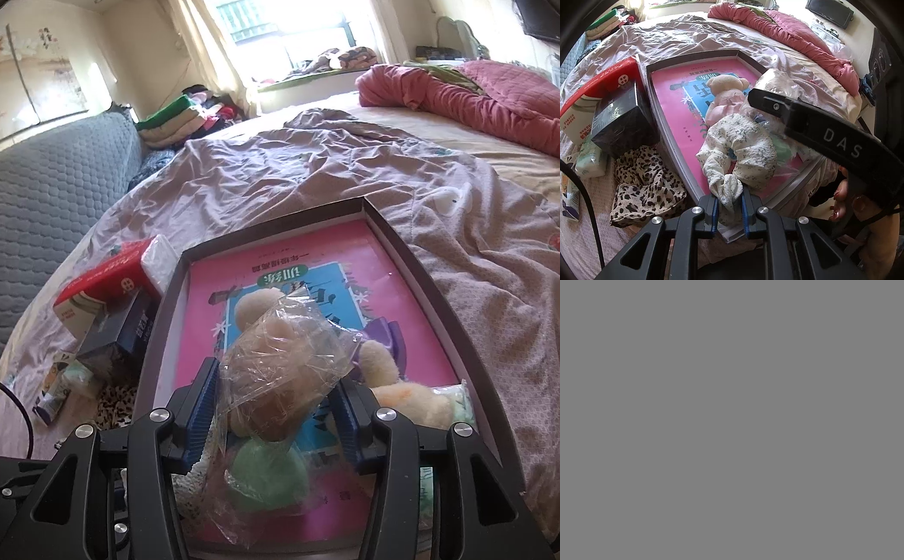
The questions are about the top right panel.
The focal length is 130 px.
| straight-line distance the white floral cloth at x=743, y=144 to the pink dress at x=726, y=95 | 8.0 cm |
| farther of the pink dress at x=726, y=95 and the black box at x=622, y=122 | the pink dress |
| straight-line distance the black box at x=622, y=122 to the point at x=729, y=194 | 12.7 cm |
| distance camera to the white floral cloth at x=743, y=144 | 11.2 cm |
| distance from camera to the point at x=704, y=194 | 13.1 cm |
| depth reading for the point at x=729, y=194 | 9.1 cm |
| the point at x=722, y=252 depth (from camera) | 11.5 cm |
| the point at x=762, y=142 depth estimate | 11.1 cm |
